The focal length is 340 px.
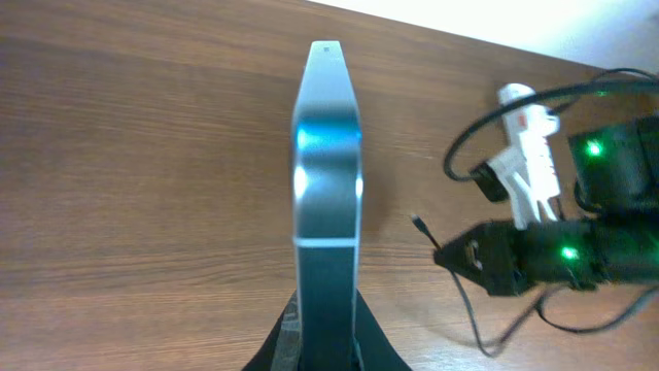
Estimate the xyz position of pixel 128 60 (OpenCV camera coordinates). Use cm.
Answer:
(-24.8, -15.4, 40.7)

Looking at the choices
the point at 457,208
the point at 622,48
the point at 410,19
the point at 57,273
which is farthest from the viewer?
the point at 622,48

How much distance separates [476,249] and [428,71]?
0.34 m

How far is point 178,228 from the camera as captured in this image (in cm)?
37.1

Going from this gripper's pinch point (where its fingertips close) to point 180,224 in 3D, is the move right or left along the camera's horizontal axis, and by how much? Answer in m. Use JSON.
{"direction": "left", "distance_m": 0.166}

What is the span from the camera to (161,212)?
0.37 metres

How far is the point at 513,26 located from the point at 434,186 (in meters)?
0.36

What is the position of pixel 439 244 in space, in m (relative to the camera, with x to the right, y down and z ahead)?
(0.153, 0.082, 0.468)

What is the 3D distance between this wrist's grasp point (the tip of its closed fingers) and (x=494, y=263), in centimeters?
25.4

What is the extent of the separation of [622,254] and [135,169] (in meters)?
0.46

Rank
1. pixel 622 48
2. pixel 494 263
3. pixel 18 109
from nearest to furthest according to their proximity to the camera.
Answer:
pixel 494 263, pixel 18 109, pixel 622 48

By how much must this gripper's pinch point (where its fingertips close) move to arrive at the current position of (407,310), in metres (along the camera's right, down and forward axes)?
(0.100, 0.127, 0.334)

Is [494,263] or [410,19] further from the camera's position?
[410,19]

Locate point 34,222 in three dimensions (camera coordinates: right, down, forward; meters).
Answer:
(-0.295, 0.036, 0.330)

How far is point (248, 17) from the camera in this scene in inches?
18.94

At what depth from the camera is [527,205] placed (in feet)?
1.04

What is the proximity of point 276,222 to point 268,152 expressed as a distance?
92 millimetres

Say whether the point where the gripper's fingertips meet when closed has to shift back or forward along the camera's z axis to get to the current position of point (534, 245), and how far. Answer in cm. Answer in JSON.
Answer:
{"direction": "forward", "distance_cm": 19.5}

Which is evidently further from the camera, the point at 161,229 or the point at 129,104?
the point at 129,104

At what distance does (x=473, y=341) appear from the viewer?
44.7 cm

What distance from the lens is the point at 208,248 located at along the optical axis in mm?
374

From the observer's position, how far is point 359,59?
1.722ft

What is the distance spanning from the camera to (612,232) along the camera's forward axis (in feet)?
0.83

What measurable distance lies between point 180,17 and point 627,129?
19.64 inches

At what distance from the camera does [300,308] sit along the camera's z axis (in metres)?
0.06

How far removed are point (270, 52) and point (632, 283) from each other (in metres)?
0.47

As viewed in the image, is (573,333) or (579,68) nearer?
(573,333)
